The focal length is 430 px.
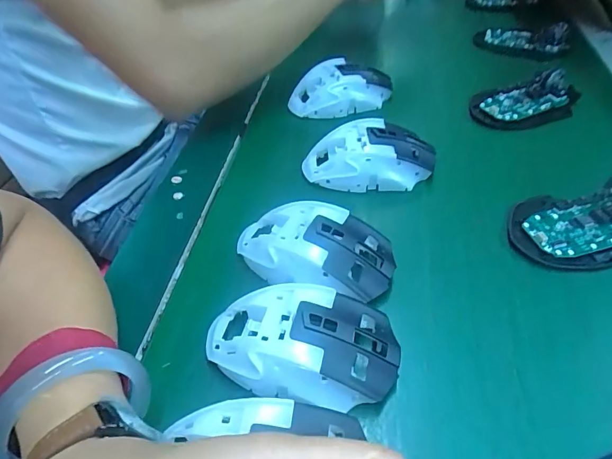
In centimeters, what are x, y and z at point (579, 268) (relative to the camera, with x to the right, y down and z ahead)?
(19.6, 2.8, 30.5)

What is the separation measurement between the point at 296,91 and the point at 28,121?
1.071 ft

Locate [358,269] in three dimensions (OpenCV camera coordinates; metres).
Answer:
(0.035, 0.027, 0.287)

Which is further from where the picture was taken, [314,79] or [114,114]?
[114,114]

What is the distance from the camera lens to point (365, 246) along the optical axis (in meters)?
0.294

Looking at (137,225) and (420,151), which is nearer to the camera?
(420,151)

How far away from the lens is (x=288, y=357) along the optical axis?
0.236 metres

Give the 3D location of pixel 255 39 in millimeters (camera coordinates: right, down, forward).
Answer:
(-68, -256, 574)

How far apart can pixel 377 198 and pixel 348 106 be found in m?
0.132

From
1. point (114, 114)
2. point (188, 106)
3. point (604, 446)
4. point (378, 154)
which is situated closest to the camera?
point (604, 446)

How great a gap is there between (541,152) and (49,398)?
42.6 centimetres

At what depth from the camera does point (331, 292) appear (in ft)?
0.854

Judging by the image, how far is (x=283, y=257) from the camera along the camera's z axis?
291 mm

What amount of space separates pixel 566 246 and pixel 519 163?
110 mm

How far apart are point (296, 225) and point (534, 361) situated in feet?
0.577

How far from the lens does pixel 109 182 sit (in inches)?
23.13

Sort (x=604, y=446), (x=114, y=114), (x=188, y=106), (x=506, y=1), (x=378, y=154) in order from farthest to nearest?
(x=506, y=1), (x=114, y=114), (x=188, y=106), (x=378, y=154), (x=604, y=446)

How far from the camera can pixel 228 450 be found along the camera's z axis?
0.133 meters

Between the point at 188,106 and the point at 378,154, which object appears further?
the point at 188,106

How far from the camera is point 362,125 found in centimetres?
38.0

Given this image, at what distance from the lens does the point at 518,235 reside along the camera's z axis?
0.326 m

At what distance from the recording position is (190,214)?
0.586 metres

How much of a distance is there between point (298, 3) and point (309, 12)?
0.143 feet
